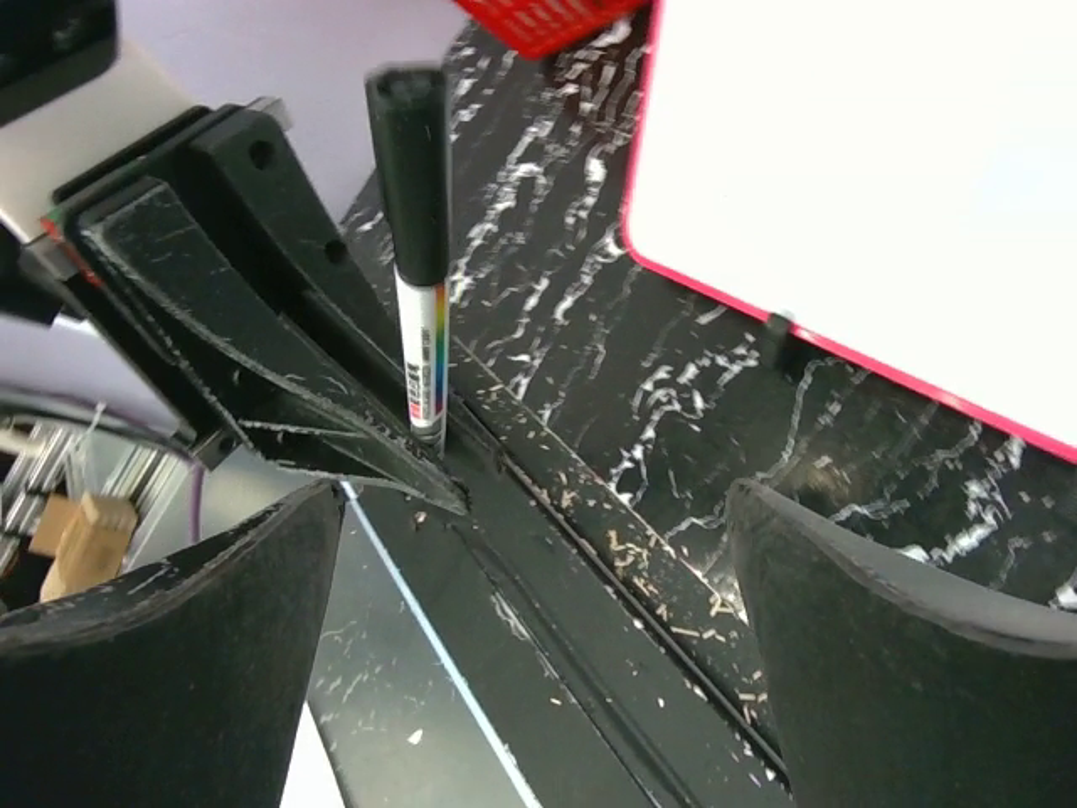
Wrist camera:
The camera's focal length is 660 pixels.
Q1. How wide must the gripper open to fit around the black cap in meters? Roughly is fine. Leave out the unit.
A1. 0.01

